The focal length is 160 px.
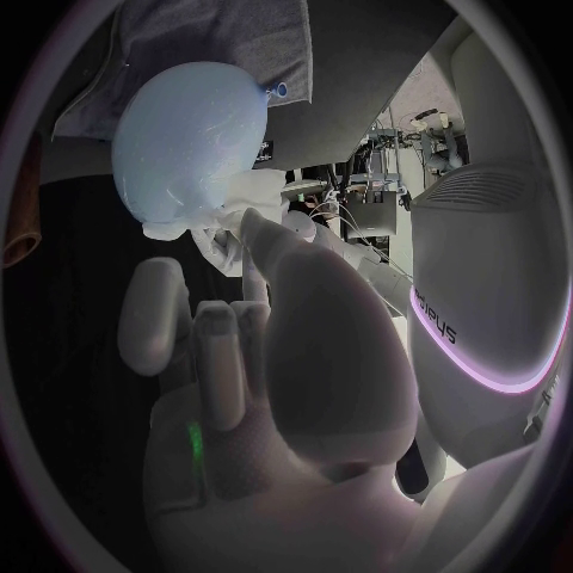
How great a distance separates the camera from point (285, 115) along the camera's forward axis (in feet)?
0.884

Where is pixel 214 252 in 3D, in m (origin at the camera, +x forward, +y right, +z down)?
(0.260, -0.117, -0.046)

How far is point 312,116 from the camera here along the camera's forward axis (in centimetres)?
28.0

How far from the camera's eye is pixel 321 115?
0.277 metres

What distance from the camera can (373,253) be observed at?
499mm

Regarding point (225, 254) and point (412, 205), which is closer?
point (412, 205)

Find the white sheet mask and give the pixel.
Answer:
(253, 191)

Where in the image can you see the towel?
(228, 49)

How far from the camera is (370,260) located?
484 mm

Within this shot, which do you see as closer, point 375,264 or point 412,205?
point 412,205

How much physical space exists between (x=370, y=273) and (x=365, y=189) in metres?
1.084

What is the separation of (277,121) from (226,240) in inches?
9.66

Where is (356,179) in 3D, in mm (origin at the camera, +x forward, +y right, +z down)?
(1133, 609, -702)

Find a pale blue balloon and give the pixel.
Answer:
(191,136)

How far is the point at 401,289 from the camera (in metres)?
0.409

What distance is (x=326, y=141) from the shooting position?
404mm

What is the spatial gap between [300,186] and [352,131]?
126.7cm

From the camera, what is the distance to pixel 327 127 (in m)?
0.325

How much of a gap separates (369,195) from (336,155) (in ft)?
3.156

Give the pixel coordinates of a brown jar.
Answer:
[18,233]

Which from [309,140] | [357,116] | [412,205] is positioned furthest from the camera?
[309,140]
